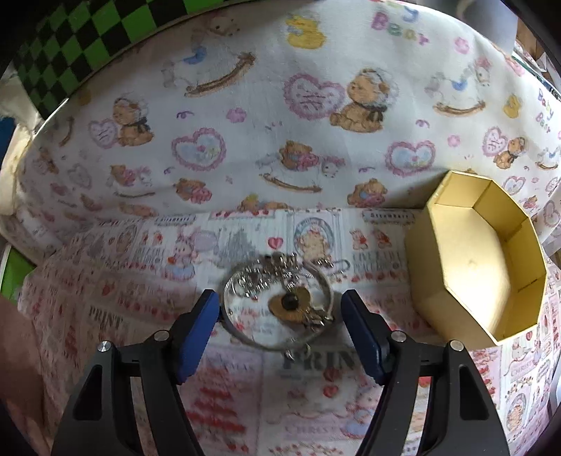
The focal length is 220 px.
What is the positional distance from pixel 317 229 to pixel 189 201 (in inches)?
4.06

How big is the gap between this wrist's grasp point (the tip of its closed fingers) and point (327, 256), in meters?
0.039

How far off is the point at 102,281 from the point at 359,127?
0.237 m

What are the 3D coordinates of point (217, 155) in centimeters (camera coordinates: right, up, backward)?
(-3.9, 5.0, -12.3)

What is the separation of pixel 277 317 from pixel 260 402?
0.055m

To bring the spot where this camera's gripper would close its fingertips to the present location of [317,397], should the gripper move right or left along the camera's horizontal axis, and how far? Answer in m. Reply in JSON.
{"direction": "right", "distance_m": 0.020}

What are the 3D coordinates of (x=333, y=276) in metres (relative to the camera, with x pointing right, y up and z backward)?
(0.034, -0.026, -0.132)

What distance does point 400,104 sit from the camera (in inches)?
3.24

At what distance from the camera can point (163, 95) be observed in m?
0.083

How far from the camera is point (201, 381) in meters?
0.104

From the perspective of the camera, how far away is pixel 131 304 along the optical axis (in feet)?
0.432

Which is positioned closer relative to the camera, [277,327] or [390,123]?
[390,123]

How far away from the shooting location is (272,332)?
0.391ft

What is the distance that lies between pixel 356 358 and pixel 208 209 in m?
0.152

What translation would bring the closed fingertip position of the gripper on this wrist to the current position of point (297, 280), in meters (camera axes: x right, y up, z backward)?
(0.010, 0.009, -0.005)

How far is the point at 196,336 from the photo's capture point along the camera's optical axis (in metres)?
0.080

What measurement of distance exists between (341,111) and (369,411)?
0.163 m

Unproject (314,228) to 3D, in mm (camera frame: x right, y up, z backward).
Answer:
(24, 5, -152)

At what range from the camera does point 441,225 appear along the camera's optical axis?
0.438ft

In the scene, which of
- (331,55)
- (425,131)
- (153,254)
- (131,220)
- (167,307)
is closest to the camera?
(331,55)

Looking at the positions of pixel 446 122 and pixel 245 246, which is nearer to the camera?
pixel 446 122

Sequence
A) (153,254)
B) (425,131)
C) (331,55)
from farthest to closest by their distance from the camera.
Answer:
1. (153,254)
2. (425,131)
3. (331,55)

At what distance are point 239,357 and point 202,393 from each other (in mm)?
36

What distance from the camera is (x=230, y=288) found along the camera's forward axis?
0.137 m

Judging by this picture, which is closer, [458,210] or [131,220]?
[458,210]

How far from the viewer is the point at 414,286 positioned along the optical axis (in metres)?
0.114

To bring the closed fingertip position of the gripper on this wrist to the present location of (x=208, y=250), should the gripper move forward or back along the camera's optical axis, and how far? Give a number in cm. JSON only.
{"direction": "forward", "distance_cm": 2.3}
